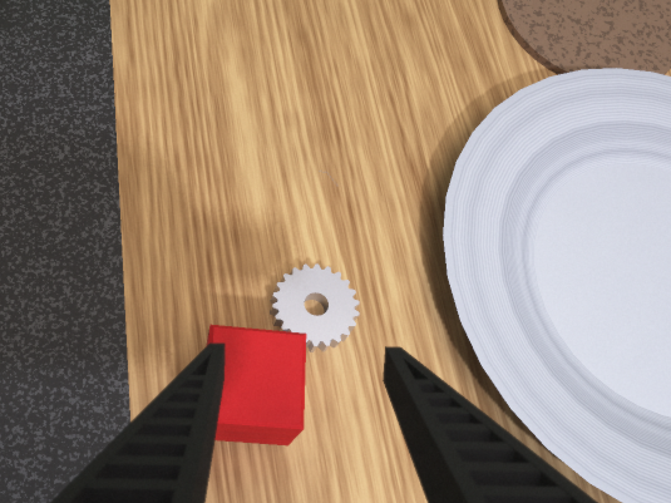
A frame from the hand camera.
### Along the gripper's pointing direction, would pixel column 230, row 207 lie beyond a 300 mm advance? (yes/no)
No.

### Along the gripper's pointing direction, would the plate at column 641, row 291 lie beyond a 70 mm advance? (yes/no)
Yes.

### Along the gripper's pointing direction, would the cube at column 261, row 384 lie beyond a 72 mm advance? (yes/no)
No.

